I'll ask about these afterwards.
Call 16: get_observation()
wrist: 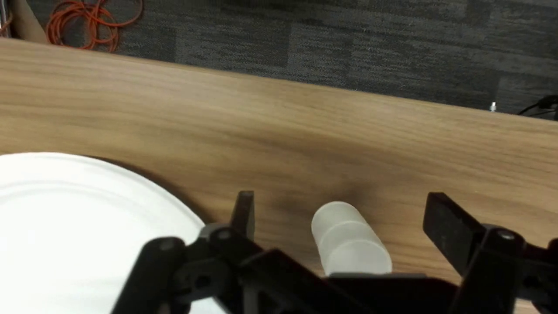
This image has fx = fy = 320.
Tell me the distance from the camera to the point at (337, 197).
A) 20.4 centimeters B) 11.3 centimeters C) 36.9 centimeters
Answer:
A)
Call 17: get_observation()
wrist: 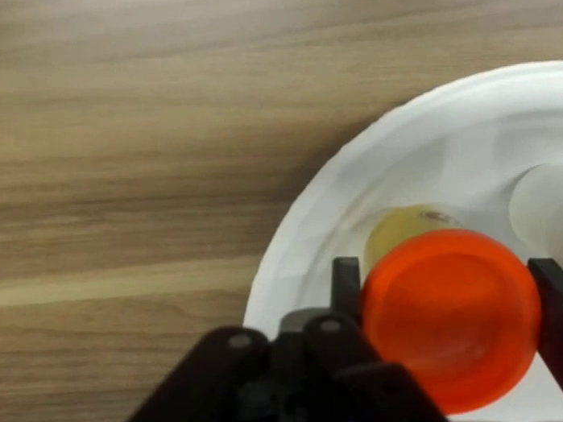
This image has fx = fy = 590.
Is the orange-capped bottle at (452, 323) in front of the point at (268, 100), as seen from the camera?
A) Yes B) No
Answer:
A)
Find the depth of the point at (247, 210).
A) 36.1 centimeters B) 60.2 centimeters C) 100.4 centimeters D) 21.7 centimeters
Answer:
D)
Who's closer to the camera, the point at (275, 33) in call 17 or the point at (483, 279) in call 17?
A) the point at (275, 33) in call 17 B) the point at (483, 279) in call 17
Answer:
B)
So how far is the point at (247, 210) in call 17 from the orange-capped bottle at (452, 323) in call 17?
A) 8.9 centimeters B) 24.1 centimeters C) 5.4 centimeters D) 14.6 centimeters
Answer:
A)
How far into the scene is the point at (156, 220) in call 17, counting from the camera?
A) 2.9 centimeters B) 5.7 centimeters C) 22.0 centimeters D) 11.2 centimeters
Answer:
C)
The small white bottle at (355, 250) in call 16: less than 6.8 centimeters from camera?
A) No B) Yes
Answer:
A)
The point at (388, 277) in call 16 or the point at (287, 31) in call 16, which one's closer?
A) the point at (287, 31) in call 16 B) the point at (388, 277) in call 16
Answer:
B)
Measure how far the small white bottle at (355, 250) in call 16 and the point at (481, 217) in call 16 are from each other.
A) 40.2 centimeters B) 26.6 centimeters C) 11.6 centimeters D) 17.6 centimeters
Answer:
C)
